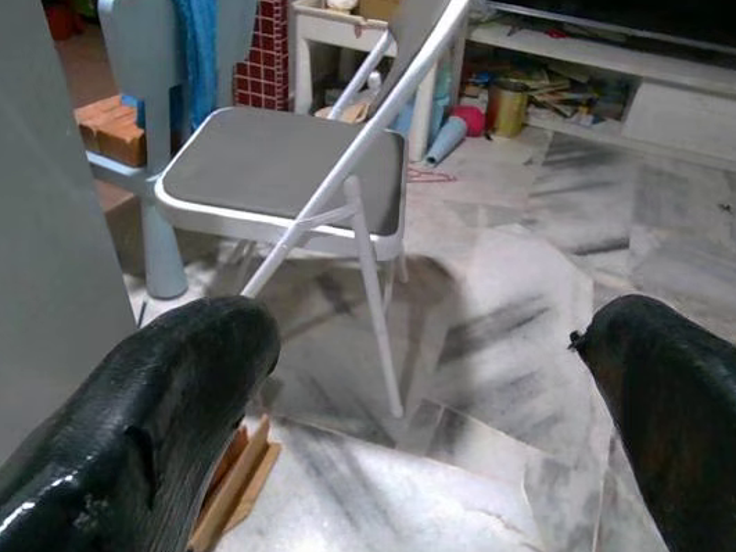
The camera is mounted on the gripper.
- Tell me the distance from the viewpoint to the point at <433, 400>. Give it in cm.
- 101.9 cm.
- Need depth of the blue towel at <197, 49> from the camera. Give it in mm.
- 934 mm.
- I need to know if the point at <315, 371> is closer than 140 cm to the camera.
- Yes.
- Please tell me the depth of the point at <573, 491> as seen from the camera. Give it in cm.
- 90.0 cm.
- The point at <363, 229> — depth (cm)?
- 74.3 cm.
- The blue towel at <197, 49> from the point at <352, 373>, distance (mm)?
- 616 mm.
